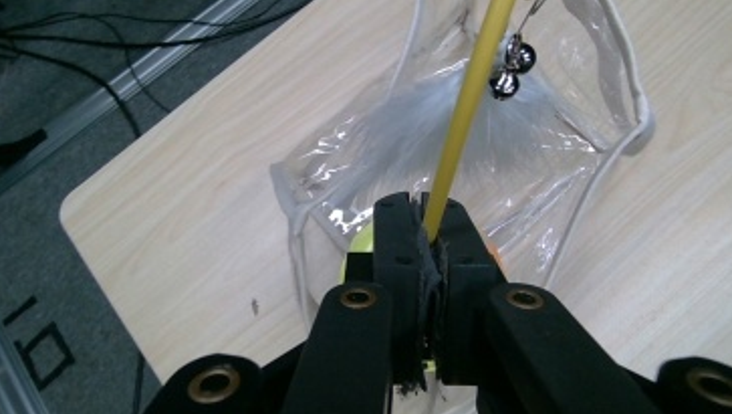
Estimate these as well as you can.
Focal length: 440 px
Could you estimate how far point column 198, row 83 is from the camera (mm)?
around 1206 mm
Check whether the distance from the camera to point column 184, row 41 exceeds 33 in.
yes
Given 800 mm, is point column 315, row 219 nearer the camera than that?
yes
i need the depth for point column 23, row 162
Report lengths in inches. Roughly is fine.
around 48 in
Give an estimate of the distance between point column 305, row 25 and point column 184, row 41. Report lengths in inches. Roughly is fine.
around 37 in
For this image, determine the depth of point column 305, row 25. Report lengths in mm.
around 472 mm
